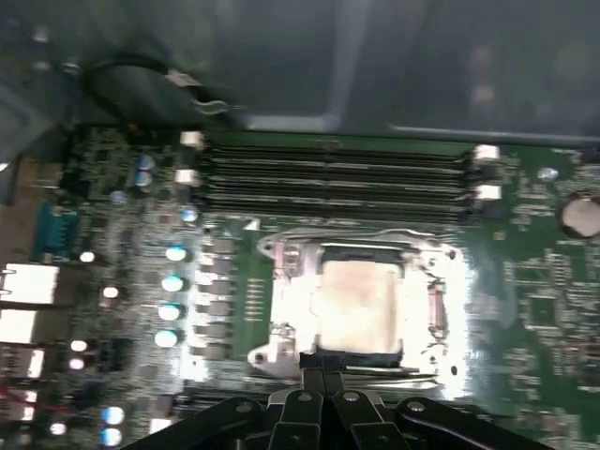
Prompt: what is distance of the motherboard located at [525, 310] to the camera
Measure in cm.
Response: 18.6 cm

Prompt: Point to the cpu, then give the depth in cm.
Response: [358, 310], 18.0 cm

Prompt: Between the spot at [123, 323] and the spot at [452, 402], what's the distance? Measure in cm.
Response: 16.7 cm

